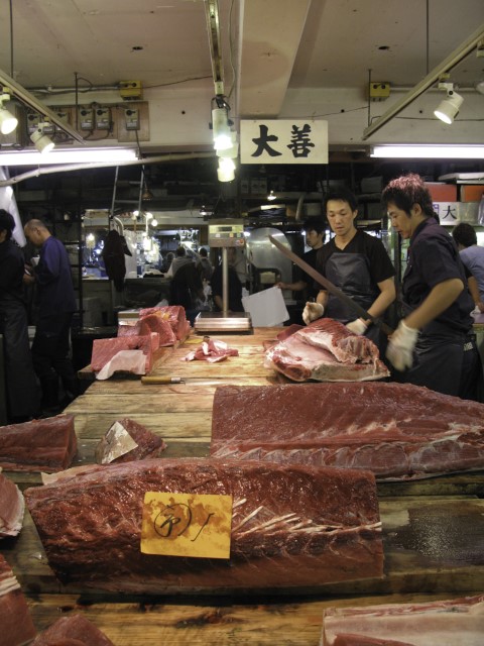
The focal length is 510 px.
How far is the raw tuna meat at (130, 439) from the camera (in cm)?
227.0
